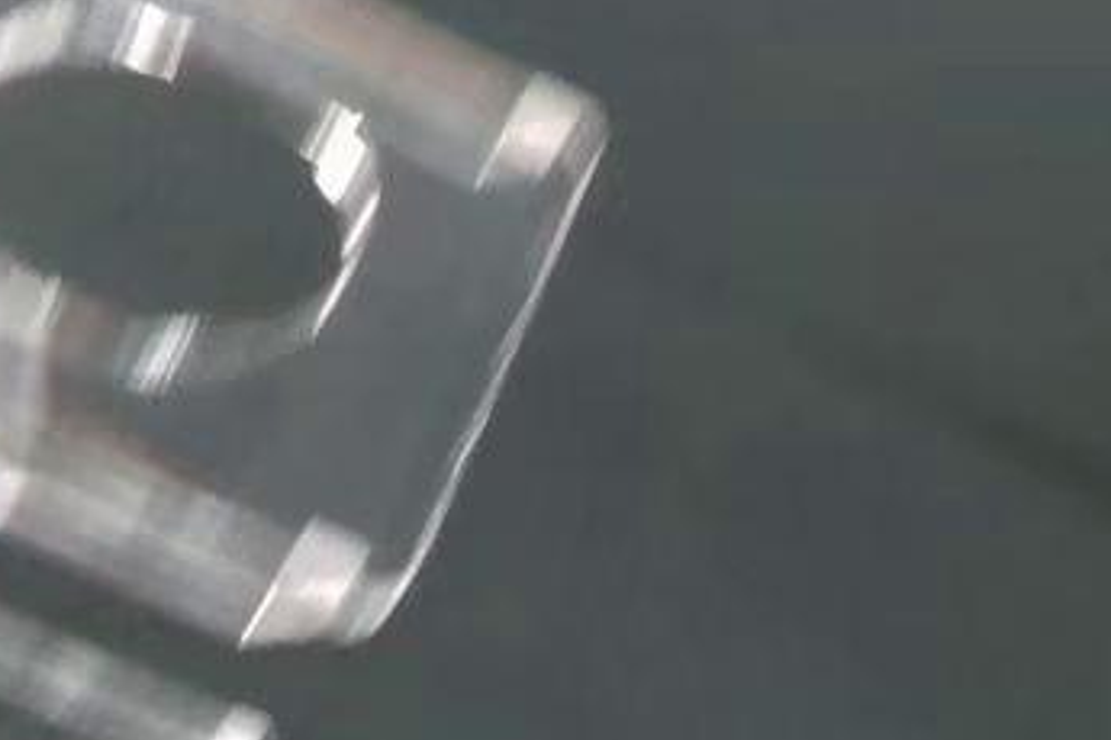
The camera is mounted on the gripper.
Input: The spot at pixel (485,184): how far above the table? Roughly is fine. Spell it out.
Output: One hundred ninety-eight millimetres
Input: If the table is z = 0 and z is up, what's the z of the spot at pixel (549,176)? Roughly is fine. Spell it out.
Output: One hundred ninety-nine millimetres
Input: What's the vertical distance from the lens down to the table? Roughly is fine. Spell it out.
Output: Three hundred sixty millimetres
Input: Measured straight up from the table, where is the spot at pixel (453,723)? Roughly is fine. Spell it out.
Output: Zero millimetres
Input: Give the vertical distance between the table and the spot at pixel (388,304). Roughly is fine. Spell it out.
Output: One hundred ninety-five millimetres
